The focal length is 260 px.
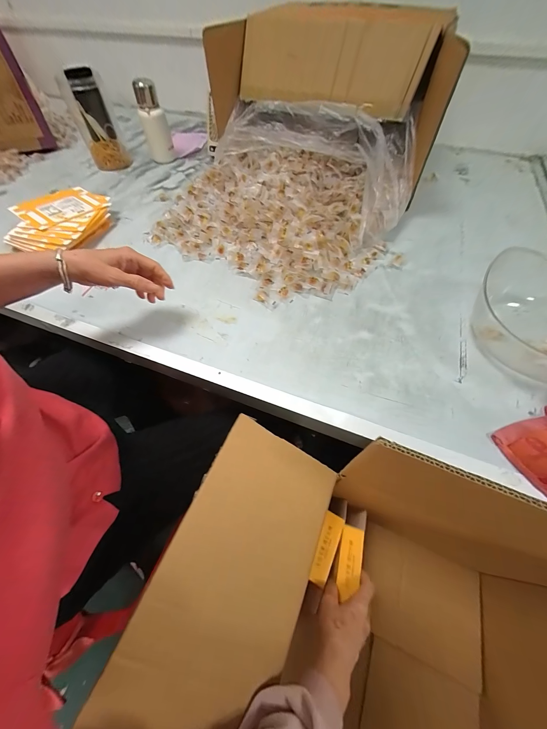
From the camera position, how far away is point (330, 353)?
43.9 centimetres

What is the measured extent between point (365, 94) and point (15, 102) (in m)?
0.99

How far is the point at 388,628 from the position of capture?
0.49 metres

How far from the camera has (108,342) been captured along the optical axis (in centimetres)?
44.7

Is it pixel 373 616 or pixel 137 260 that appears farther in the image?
pixel 373 616

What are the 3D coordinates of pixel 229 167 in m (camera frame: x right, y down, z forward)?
(-0.115, -0.518, 0.673)

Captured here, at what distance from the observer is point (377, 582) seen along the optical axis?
0.53m

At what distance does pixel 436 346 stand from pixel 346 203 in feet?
1.40

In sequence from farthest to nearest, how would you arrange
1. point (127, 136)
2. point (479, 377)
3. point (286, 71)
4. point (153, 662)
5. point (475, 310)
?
1. point (127, 136)
2. point (286, 71)
3. point (475, 310)
4. point (479, 377)
5. point (153, 662)

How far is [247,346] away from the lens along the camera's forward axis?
0.45 meters

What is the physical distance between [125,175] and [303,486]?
3.307ft

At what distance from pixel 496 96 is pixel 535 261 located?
0.77m

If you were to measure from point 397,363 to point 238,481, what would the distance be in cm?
31.1

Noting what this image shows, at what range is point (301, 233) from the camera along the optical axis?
0.56 m

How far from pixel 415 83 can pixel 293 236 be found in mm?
459

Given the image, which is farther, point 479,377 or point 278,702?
point 479,377

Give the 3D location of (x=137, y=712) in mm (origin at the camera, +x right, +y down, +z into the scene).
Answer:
(-111, 283, 208)

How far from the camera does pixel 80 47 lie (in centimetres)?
102.5

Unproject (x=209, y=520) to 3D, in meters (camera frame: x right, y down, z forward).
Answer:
(-0.070, 0.170, 0.278)

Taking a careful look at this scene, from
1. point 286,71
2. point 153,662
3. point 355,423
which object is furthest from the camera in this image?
point 286,71

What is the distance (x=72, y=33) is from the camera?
1002 millimetres

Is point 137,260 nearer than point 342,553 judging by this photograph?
Yes

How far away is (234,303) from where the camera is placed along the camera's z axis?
50.4 centimetres
